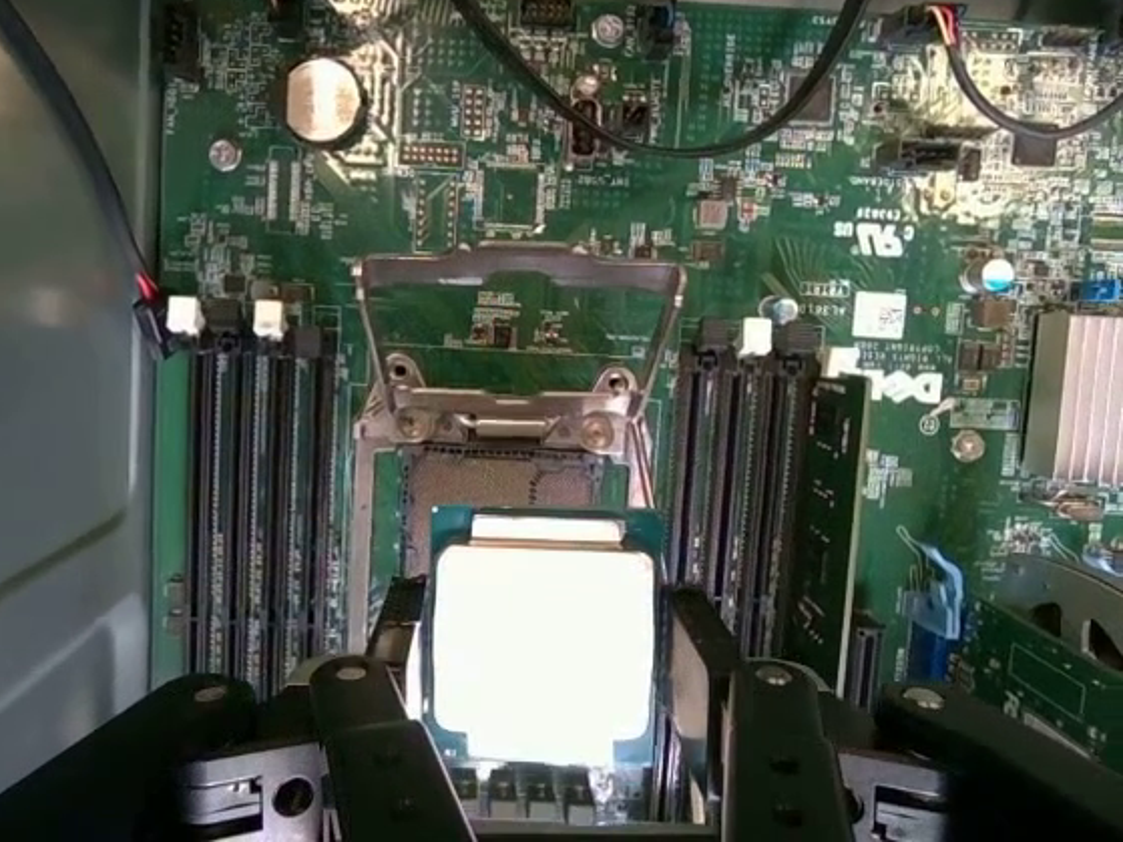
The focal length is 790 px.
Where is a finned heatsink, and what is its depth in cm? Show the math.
Location: (1075, 394)
Endpoints: (1073, 314), (1073, 481)
Size in the image = 481 − 314 = 167 px
Actual size ≈ 4.1 cm
Depth = focal length × actual size / size in the image = 790 × 4.1 / 167 = 19.4 cm
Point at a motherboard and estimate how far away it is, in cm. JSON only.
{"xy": [772, 344], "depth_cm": 19.0}
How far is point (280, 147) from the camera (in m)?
0.20
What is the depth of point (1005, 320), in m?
0.20
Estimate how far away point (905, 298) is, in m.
0.20
